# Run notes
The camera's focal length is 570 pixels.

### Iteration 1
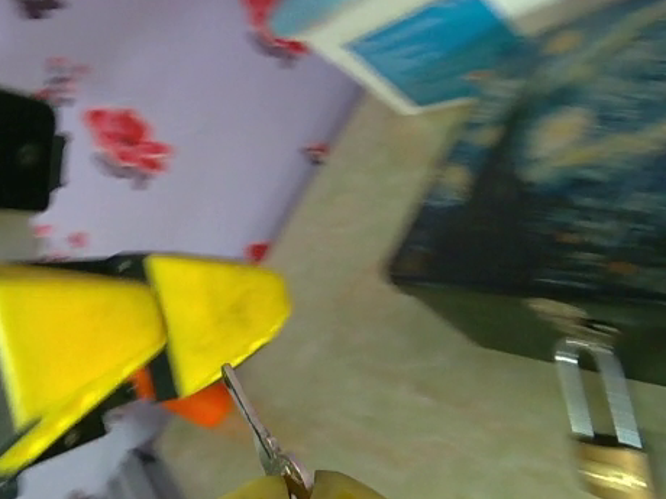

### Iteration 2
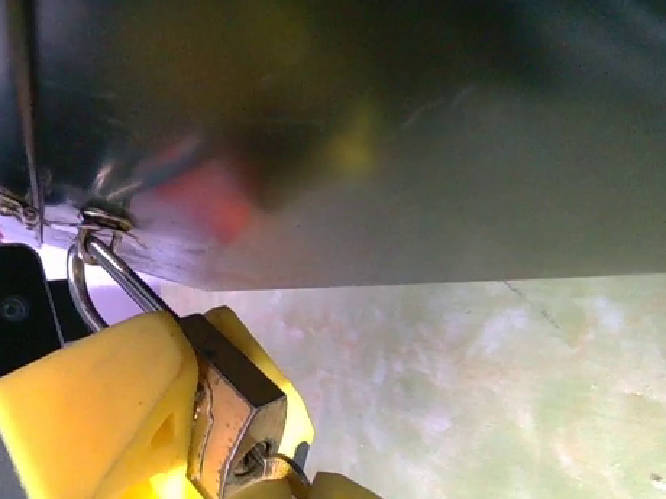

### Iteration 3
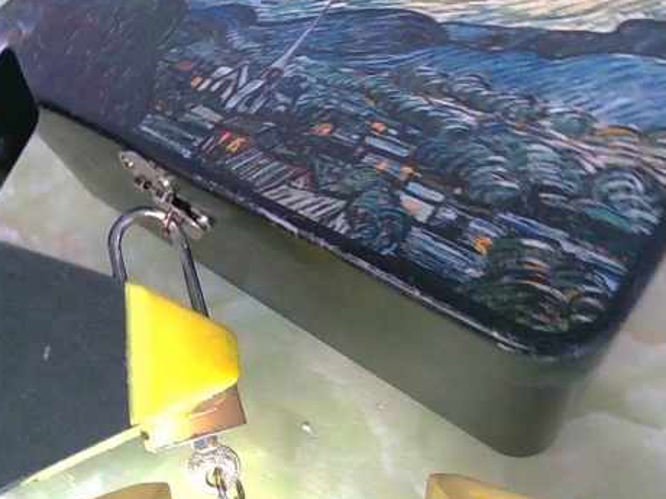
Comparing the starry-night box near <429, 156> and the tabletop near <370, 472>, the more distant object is the tabletop.
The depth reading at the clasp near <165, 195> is 0.167 m.
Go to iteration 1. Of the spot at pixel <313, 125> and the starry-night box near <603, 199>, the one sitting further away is the spot at pixel <313, 125>.
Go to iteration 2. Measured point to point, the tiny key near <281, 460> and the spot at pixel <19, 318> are 0.104 m apart.
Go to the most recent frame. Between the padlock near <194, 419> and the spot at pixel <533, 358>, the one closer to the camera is the spot at pixel <533, 358>.
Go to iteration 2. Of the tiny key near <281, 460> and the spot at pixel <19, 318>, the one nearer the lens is the tiny key near <281, 460>.
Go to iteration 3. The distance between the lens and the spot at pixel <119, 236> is 0.175 m.
